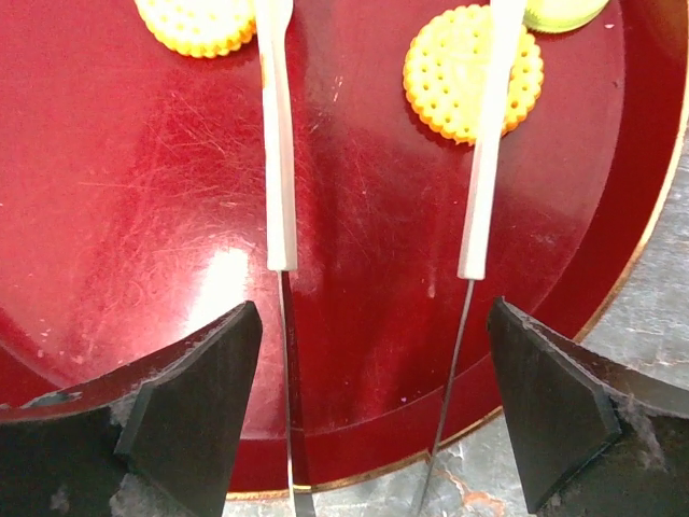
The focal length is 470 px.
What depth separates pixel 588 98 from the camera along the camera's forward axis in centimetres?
16.7

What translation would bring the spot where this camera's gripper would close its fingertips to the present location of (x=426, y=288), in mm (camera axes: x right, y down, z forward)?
(21, -6, 22)

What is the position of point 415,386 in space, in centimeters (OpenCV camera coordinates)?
(2.7, 4.7, 17.2)

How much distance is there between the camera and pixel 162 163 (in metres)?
0.179

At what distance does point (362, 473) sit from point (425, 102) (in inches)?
4.99

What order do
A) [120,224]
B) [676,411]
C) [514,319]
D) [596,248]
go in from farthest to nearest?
[120,224] → [596,248] → [514,319] → [676,411]

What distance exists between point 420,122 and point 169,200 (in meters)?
0.098

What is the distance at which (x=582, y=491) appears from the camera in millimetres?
79

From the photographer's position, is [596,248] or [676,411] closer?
[676,411]

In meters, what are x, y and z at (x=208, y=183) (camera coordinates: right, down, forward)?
(-0.050, -0.028, 0.178)

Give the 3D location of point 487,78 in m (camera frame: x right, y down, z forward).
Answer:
(0.049, -0.062, 0.157)

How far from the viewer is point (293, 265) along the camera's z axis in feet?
0.560

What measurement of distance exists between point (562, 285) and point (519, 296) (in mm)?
16

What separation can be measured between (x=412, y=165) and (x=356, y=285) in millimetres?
49

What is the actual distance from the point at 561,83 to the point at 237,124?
0.401ft

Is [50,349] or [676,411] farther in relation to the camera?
[50,349]

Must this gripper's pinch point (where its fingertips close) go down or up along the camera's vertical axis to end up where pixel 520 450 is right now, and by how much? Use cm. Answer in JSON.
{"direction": "down", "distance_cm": 3.1}

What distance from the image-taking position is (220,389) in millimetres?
113

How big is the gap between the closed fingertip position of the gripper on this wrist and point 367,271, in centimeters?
2.7

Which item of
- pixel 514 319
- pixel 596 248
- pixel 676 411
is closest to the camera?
pixel 676 411

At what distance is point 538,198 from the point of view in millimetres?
168

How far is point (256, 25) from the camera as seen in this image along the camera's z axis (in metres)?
0.167

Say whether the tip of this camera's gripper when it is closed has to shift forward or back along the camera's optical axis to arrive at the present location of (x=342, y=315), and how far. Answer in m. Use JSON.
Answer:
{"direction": "forward", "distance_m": 0.025}

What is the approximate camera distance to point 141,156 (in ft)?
0.590

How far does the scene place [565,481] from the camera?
0.086 metres

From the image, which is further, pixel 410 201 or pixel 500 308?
pixel 410 201
